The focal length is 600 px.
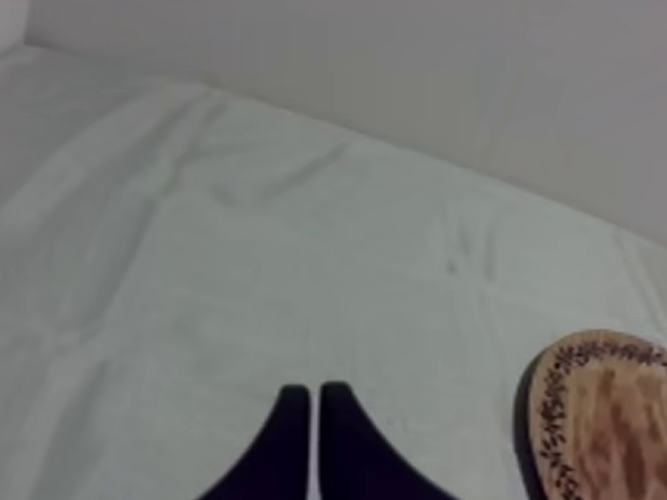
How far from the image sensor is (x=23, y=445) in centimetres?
27.2

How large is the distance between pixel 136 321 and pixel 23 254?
0.334 feet

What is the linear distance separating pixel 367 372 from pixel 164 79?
0.44 m

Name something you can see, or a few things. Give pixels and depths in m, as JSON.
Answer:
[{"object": "wooden board", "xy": [649, 451], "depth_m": 0.374}]

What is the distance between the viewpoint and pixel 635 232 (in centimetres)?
70.2

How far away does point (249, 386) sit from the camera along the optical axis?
34.6 centimetres

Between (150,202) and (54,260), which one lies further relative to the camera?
(150,202)

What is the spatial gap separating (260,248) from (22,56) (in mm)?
415

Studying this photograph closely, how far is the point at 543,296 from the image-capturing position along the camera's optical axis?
517 mm

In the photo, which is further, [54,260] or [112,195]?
[112,195]

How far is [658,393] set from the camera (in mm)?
432

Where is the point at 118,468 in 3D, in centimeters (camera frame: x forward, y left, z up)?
(27.9, 11.0, -11.2)

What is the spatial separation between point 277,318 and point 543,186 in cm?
43.6

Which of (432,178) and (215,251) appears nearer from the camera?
(215,251)

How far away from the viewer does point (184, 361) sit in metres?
0.35

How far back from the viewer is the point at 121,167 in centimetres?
48.8

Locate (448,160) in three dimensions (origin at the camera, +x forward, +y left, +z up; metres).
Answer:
(0.688, -0.134, 0.105)

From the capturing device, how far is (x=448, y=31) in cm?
61.5
